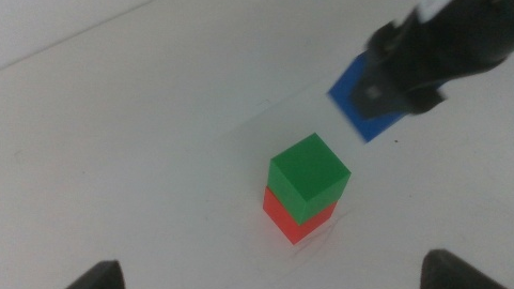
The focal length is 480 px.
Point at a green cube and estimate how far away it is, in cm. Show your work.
Pixel: (309, 175)
Edge pixels: (279, 199), (335, 156)
Span in the image = sqrt((335 - 279)**2 + (199 - 156)**2) = 71 px
Actual span ~ 6.1 cm
Distance from the camera = focal length * actual span / span in the image = 480 * 6.1 / 71 = 41.2 cm
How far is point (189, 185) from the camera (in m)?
0.53
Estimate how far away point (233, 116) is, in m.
0.58
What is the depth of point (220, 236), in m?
0.49
